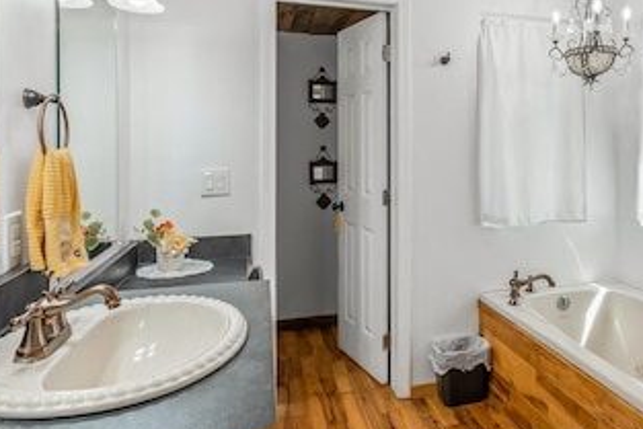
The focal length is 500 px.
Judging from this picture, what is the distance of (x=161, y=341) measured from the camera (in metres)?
1.48

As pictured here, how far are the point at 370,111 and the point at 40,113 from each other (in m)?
1.60

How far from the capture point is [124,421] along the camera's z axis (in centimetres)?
96

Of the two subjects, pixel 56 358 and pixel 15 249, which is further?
pixel 15 249

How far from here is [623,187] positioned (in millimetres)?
2617

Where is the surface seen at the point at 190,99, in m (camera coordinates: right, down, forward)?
(-0.56, -0.54, 2.36)

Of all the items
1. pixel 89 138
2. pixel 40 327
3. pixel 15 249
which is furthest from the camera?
pixel 89 138

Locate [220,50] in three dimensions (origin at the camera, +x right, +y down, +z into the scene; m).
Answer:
(-0.43, -0.77, 2.34)

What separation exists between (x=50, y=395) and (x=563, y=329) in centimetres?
235

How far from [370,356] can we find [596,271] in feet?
4.46

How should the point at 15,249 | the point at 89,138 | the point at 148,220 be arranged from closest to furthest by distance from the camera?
the point at 15,249
the point at 89,138
the point at 148,220

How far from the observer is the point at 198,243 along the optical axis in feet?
7.92

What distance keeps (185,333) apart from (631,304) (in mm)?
2190

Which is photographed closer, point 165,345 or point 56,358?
point 56,358

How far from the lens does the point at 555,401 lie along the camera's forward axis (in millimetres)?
2023

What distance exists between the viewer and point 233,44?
2.34m

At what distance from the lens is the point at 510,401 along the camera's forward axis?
7.97ft

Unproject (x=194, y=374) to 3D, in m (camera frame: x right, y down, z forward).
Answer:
(-0.22, 0.28, 1.06)

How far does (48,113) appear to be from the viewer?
1.60 metres

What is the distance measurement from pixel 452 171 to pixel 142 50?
5.11 feet

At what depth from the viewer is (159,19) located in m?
2.29

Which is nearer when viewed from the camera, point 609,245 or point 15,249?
point 15,249

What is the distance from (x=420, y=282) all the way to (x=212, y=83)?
139 cm
